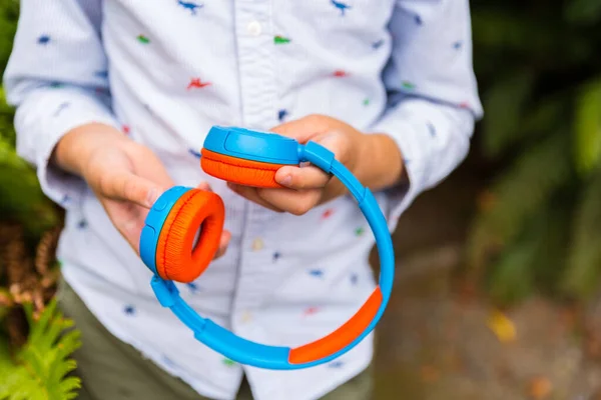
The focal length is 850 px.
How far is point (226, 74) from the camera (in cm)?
61.6
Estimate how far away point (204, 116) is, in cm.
63.2
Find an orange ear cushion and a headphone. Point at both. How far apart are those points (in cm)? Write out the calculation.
Orange ear cushion: at (185, 233), depth ≈ 52.5 cm
Headphone: at (209, 216), depth ≈ 55.2 cm
Difference across the image ≈ 1.6 cm
Depth difference = 55.2 - 52.5 = 2.7 cm
Distance = √(difference across the image² + depth difference²) = √(1.6² + 2.7²) = 3.1 cm
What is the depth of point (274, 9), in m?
0.609
